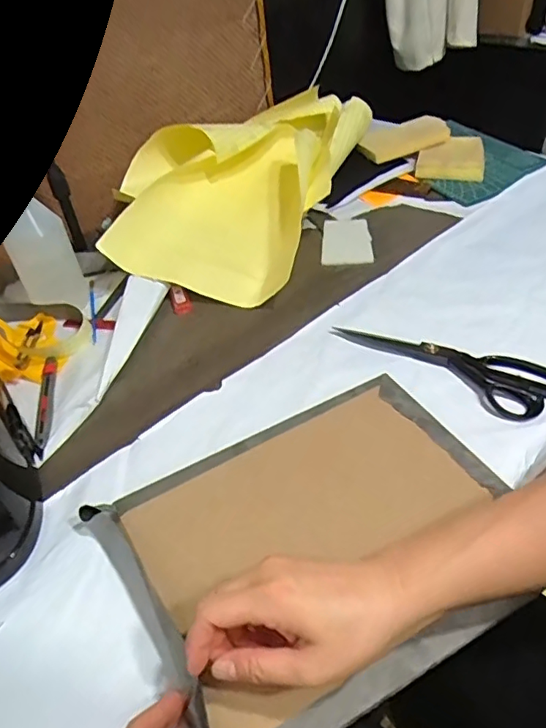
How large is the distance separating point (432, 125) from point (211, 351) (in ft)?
2.109

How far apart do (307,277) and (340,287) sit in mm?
48

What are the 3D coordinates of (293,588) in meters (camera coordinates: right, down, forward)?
(0.013, 0.136, 0.334)

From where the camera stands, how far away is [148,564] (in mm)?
451

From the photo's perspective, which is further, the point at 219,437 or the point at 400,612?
the point at 219,437

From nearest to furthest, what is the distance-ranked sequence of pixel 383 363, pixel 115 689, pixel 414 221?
pixel 115 689 → pixel 383 363 → pixel 414 221

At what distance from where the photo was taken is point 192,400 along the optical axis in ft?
1.946

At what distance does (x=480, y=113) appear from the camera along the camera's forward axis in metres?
1.325

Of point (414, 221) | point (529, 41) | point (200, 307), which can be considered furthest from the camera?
point (529, 41)

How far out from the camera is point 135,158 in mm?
861

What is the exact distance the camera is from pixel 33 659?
41.0 cm

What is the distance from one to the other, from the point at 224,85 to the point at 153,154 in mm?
198

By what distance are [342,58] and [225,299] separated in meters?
0.786

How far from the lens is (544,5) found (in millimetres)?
1301

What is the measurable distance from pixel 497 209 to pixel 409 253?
0.169 m

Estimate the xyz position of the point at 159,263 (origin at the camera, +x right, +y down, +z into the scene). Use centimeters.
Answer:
(-15.4, -13.7, 75.0)

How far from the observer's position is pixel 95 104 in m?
0.832

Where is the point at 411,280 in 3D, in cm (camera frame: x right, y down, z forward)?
(18.0, -10.9, 71.7)

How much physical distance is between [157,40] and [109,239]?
35.5 centimetres

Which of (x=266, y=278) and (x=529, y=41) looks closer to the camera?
(x=266, y=278)

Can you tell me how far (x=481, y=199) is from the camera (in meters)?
0.874

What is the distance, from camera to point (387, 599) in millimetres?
337

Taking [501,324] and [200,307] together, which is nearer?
[501,324]
